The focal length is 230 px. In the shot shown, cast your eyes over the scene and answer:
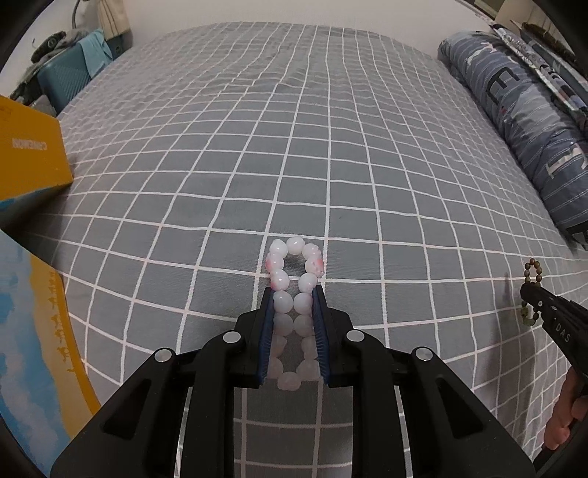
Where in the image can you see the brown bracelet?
(531, 272)

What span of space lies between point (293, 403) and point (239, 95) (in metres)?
0.430

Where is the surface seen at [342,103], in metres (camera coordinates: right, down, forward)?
(0.088, -0.241, 0.336)

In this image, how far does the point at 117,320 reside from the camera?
0.441 ft

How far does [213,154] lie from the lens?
0.785ft

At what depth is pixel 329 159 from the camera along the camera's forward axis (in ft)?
0.811

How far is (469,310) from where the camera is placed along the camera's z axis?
0.523 feet

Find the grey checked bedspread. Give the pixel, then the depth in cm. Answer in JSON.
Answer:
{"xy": [294, 147], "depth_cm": 25.4}

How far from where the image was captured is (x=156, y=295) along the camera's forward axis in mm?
151

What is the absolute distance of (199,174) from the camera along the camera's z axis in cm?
22.1

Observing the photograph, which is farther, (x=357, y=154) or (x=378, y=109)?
(x=378, y=109)

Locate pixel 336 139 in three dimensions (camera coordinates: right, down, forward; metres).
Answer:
(0.058, -0.133, 0.271)

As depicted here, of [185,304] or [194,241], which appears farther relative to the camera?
[194,241]

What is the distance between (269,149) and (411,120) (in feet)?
0.975

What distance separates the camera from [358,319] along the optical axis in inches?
6.10

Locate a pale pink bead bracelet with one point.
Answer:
(294, 257)

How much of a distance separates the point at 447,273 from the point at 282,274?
165mm

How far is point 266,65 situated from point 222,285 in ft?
1.703

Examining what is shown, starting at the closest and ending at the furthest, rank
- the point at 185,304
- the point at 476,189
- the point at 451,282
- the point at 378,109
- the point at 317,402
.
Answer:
the point at 317,402 < the point at 185,304 < the point at 451,282 < the point at 476,189 < the point at 378,109

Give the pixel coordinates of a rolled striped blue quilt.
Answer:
(522,110)

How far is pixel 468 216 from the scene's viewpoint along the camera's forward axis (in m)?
0.223

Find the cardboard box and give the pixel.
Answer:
[33,313]
